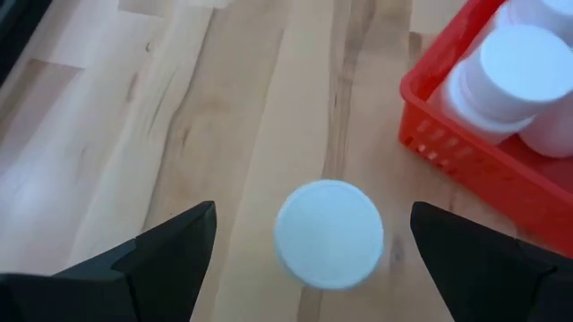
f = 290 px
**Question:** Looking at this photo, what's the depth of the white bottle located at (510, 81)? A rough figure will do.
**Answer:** The white bottle located at (510, 81) lies at roughly 11 cm from the camera.

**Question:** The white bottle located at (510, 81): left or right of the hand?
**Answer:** To center on the white bottle located at (510, 81), the arm must translate right.

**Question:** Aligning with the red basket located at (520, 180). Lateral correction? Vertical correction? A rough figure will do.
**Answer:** In the wrist camera view, aligning the jaws with the red basket takes a move of 9 cm right and 1 cm up.

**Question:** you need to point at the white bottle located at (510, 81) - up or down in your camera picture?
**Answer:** In my own camera frame, to point at the white bottle located at (510, 81) I have to go up.

